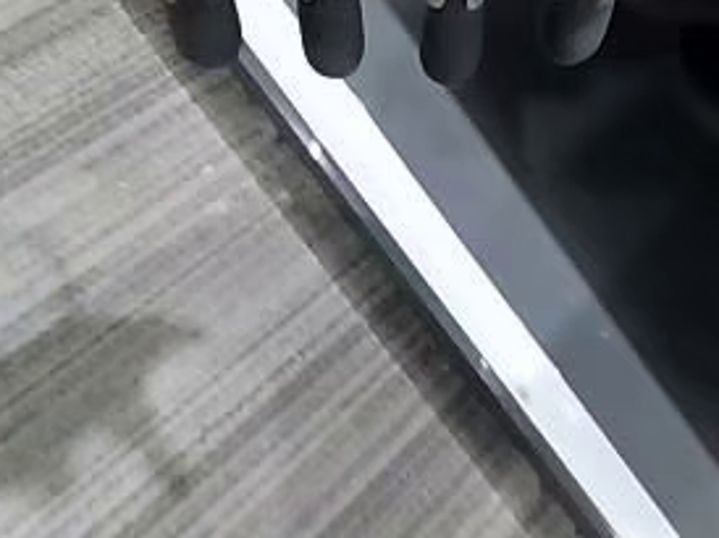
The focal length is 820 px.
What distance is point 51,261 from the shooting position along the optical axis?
1.966 ft

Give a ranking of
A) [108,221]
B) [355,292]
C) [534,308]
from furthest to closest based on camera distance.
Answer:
[355,292] > [108,221] > [534,308]

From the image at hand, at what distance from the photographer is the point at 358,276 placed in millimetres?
677

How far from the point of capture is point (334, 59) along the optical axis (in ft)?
0.624

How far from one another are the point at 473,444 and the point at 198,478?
0.227m

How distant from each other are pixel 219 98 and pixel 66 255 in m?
0.167

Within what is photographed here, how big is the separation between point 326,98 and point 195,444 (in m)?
0.271

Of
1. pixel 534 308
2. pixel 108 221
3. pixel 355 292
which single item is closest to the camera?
pixel 534 308

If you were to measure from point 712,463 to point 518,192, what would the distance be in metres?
0.248

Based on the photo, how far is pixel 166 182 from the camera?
63.6cm

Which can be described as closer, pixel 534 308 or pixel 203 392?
pixel 534 308

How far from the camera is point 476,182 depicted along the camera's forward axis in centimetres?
55.3

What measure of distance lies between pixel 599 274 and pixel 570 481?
14.7cm

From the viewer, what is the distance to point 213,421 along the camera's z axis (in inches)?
24.41

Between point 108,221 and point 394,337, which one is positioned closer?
point 108,221

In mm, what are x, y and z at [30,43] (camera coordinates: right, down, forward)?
(-236, -164, 617)

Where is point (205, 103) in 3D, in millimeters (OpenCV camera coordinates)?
(-119, -130, 655)

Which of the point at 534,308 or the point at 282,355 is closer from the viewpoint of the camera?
the point at 534,308

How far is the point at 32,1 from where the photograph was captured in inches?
24.52

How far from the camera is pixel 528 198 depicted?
0.566 meters

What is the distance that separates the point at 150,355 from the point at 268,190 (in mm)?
156

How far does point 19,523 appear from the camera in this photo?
1.866 feet

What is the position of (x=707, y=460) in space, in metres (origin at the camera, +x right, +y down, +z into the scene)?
(0.256, 0.141, 0.583)
